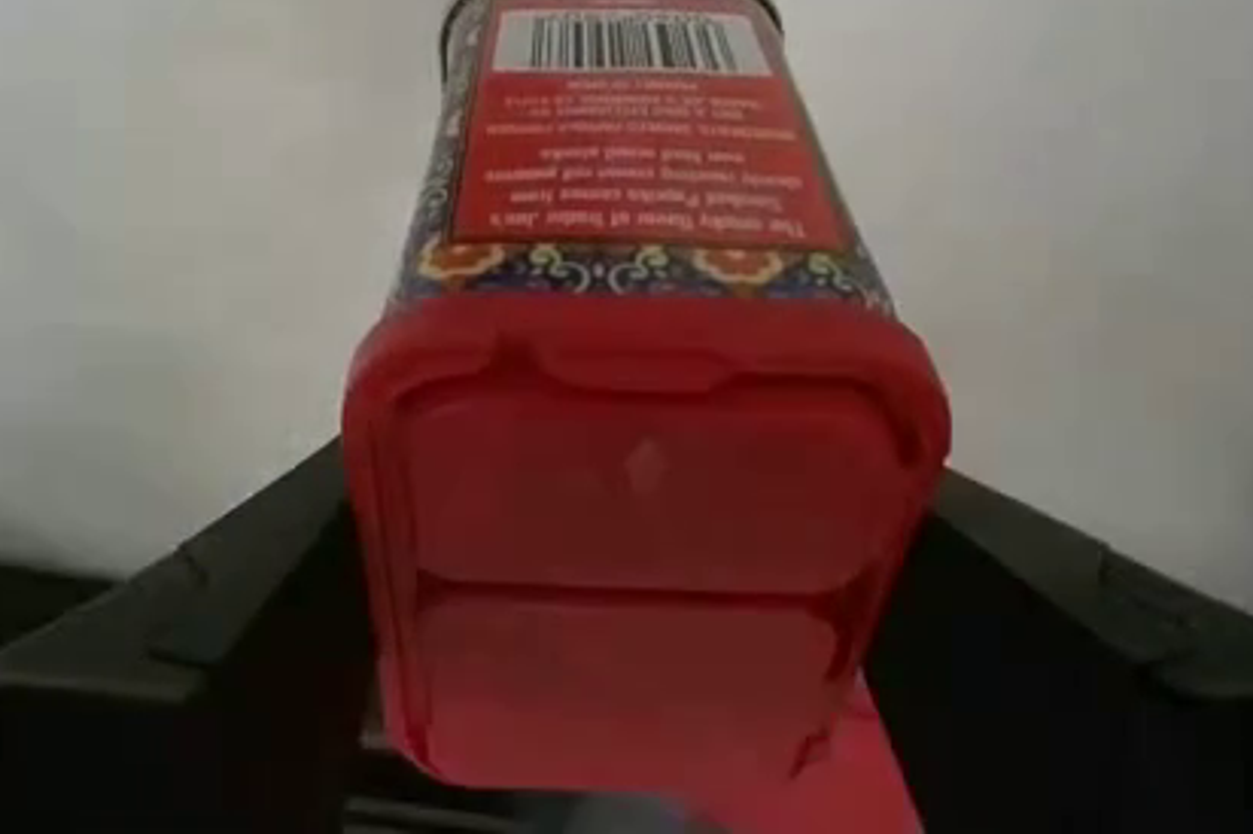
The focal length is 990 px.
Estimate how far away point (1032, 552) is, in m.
0.075
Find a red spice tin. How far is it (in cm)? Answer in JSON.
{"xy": [634, 397], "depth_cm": 6.9}
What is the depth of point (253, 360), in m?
0.275
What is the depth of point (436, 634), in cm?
8.4
